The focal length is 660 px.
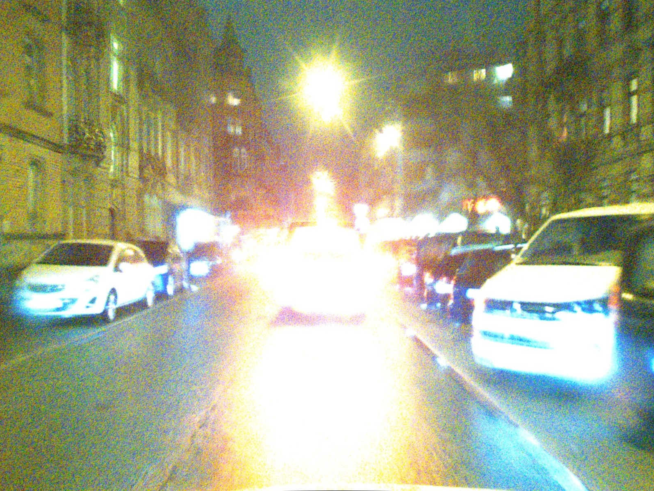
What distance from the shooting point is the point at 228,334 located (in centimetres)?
1096

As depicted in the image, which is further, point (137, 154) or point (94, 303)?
point (137, 154)

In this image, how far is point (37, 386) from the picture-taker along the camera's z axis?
7.04 m

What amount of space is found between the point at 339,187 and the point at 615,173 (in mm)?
15360

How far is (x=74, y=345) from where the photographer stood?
990 cm

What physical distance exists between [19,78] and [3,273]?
4.93 meters

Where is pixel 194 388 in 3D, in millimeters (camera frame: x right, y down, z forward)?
(-1417, 1454, 7077)

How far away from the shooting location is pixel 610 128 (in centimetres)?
2700

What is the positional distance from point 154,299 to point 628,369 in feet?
37.0

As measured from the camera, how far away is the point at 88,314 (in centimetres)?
1179

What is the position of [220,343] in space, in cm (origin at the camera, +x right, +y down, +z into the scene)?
(-162, 141, 1004)

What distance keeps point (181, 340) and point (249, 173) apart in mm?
62989

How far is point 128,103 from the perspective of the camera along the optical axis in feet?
90.2

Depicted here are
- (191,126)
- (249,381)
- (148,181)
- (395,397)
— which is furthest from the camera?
(191,126)

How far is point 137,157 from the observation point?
92.6 ft

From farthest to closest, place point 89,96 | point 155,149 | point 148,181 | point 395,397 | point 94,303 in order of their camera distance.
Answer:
point 155,149, point 148,181, point 89,96, point 94,303, point 395,397

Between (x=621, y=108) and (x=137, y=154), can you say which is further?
(x=137, y=154)

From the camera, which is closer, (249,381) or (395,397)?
(395,397)

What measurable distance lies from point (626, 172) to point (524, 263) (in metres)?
20.8

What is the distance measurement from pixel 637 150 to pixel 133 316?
19.9 m

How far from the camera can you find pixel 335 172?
3745 centimetres

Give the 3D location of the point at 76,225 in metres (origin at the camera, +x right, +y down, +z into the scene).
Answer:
(-8.42, -0.65, 22.25)

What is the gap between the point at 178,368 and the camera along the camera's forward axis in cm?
803
